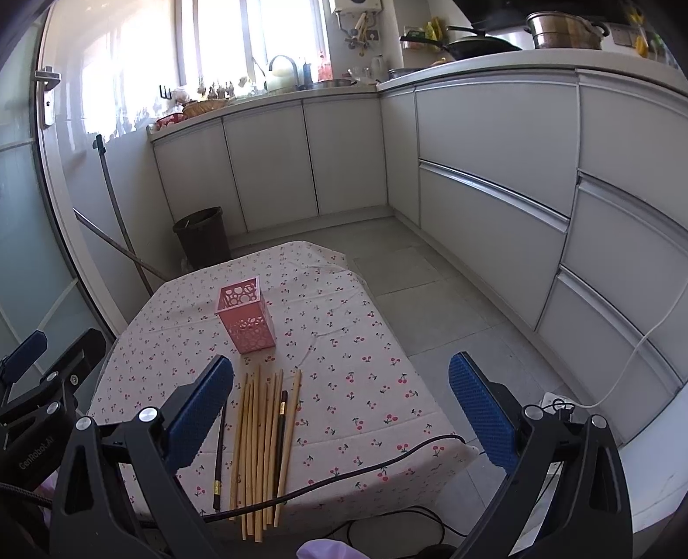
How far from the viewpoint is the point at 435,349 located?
72.5 centimetres

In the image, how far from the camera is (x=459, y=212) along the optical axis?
0.856 meters

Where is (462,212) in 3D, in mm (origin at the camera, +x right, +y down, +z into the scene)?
(406, -228, 840)

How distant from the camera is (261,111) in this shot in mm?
1088

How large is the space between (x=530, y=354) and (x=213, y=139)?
1577mm

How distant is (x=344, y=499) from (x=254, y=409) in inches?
6.98

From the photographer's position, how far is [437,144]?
2.812 ft

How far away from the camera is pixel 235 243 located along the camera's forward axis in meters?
1.418

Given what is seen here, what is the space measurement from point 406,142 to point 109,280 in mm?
1302

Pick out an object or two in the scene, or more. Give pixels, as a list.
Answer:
- black cable [346,474]

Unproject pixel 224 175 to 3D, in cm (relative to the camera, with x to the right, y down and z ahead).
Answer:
(-60.9, -53.1, 120.7)

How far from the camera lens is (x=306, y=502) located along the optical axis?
0.225 metres

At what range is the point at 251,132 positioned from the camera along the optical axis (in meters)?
1.131

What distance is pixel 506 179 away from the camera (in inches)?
23.04

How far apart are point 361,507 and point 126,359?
54.9 cm

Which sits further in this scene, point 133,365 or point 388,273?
point 388,273

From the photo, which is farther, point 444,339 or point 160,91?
point 160,91

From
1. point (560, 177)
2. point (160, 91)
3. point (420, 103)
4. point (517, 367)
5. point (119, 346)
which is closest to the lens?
point (560, 177)
